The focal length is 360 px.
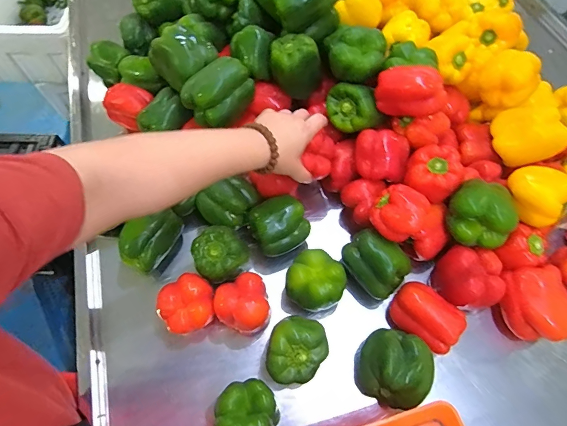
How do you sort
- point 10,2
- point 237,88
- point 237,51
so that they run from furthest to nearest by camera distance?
1. point 10,2
2. point 237,51
3. point 237,88

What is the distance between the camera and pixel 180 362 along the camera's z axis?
0.512m

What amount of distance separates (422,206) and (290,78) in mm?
310

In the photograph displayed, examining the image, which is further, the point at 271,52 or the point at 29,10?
the point at 29,10

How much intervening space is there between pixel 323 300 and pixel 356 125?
27.0 cm

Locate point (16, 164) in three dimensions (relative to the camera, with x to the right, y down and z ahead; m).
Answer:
(-0.215, -0.039, 0.287)

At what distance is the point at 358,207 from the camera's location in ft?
1.803

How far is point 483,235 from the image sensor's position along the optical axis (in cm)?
48.6

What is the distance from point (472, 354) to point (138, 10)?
872 millimetres

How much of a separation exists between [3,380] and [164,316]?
0.267m

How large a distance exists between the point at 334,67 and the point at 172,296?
41.1cm

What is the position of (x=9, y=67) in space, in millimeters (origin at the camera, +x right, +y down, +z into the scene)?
(-1099, -582, 1433)

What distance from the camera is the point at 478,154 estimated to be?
58.6 centimetres

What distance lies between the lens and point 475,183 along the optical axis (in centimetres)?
50.7

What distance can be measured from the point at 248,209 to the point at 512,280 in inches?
15.30

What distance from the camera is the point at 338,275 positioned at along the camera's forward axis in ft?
1.647

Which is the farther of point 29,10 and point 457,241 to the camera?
point 29,10

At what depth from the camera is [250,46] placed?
61.9 cm

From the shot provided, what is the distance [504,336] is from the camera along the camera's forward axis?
0.540 meters

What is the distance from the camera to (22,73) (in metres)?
1.453

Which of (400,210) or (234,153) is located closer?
(234,153)

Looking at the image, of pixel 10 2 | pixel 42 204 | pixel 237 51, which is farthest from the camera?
pixel 10 2

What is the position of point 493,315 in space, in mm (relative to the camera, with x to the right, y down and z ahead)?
(332, 163, 564)
